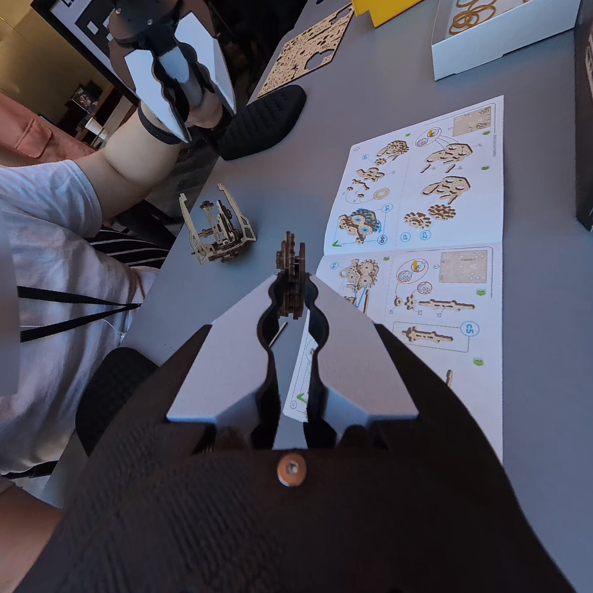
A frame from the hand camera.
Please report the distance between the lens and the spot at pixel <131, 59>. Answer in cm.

~21.9 cm

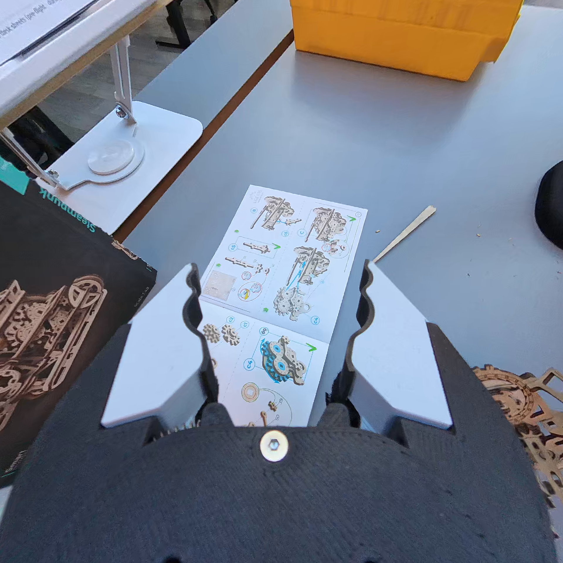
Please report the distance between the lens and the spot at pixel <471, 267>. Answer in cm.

~22.6 cm

